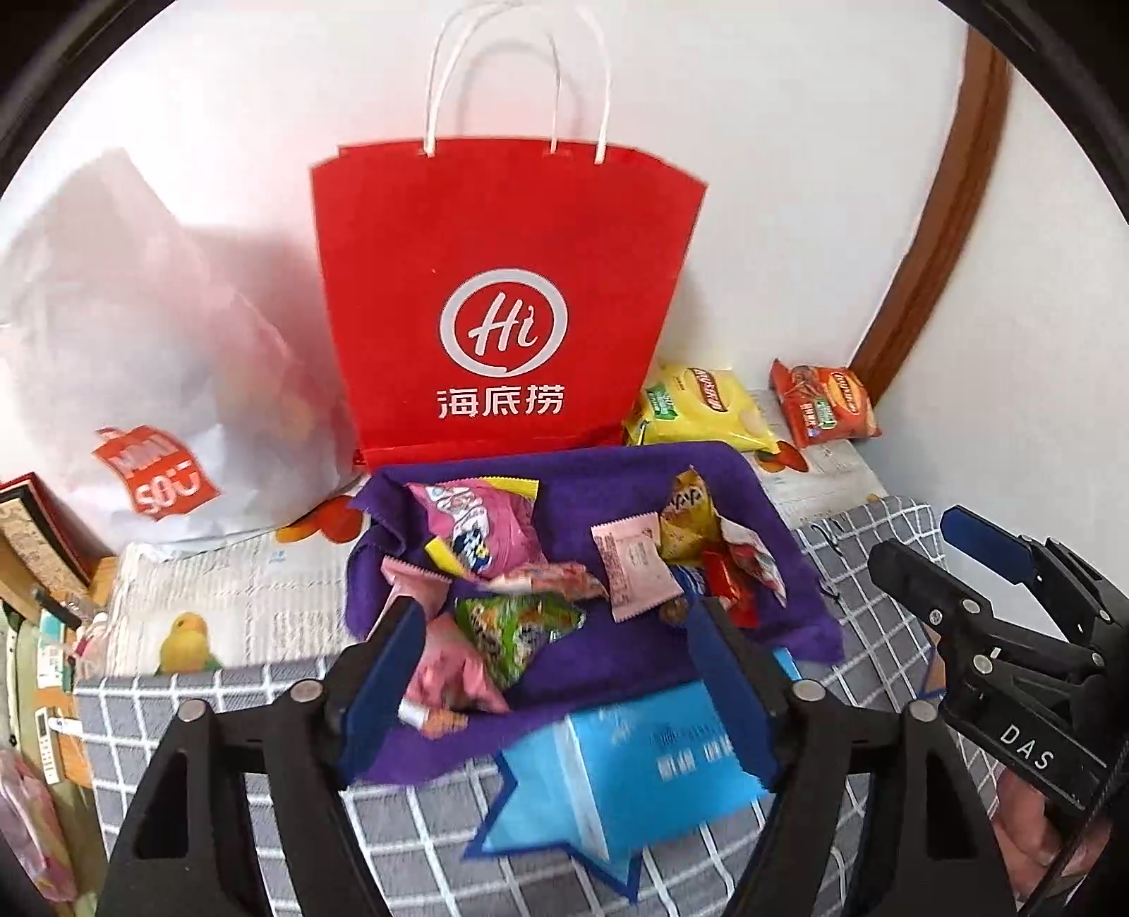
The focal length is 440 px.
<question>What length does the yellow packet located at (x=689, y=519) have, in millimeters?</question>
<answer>Approx. 77 millimeters.</answer>
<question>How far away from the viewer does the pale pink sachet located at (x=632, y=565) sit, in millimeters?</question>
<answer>Approx. 316 millimeters.</answer>
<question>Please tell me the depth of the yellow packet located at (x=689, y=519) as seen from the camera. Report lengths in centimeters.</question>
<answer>Approx. 33.1 centimeters.</answer>
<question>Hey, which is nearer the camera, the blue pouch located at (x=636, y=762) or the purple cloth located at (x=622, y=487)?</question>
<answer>The blue pouch.</answer>
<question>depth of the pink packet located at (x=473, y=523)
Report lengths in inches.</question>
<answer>Approx. 10.5 inches.</answer>
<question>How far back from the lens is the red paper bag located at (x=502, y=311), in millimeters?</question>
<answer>Approx. 259 millimeters.</answer>
